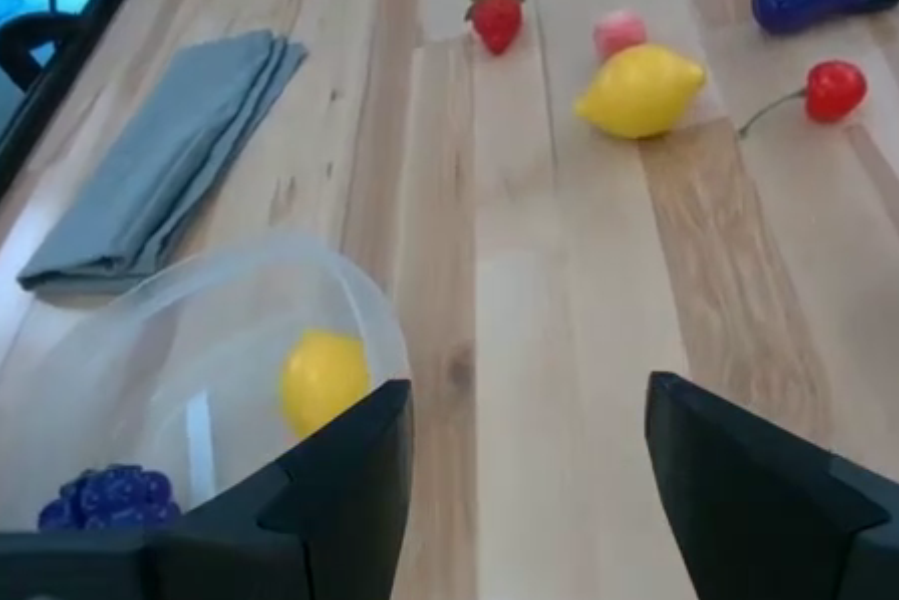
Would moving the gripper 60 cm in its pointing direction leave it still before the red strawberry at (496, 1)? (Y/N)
N.
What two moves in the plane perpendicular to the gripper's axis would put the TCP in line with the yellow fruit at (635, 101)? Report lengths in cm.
Right: 7.1 cm and up: 3.5 cm.
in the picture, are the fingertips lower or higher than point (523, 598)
Higher.
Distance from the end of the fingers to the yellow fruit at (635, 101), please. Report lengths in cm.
24.3 cm.
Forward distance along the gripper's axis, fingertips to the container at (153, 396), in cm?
20.4 cm.
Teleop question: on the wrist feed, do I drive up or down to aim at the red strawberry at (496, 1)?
Up.
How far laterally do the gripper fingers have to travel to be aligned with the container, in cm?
Left: 17.5 cm.
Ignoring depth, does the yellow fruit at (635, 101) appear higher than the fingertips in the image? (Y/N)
Y.
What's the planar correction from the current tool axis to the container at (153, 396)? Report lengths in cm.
Left: 17.5 cm and down: 11.3 cm.
